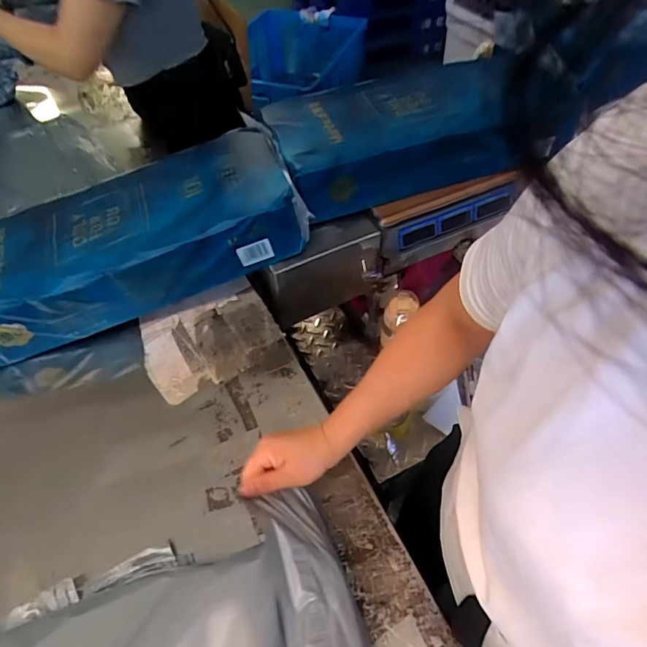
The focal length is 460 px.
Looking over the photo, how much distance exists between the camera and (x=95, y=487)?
59.7cm

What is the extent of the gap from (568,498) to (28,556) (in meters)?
0.591

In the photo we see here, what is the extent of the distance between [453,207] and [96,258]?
600 mm

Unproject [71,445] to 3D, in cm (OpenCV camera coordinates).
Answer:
(-34.6, 16.7, 62.7)

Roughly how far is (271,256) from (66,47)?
0.554m

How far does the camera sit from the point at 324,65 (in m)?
2.229

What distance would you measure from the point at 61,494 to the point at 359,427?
0.405 m

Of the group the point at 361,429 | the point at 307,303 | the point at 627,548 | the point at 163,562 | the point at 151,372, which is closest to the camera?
the point at 627,548

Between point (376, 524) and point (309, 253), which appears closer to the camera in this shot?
point (376, 524)

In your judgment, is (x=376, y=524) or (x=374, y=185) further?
(x=374, y=185)

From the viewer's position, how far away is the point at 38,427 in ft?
2.089

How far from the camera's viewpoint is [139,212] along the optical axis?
0.679 m

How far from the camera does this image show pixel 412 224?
81.2cm

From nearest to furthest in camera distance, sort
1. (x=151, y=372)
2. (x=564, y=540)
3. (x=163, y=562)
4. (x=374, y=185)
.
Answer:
(x=564, y=540) < (x=163, y=562) < (x=151, y=372) < (x=374, y=185)

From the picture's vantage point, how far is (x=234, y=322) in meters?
0.750

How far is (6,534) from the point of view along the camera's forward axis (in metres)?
0.555

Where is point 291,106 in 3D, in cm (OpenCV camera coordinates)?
(-5.8, -39.0, 82.0)

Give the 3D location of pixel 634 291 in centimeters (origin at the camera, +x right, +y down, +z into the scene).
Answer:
(15.2, -1.6, 22.4)

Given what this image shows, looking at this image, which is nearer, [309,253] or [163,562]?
[163,562]

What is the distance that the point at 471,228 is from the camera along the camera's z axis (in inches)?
34.49

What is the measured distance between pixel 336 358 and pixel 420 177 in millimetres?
428

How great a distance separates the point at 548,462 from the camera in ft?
0.852

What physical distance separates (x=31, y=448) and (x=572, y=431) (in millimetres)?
659
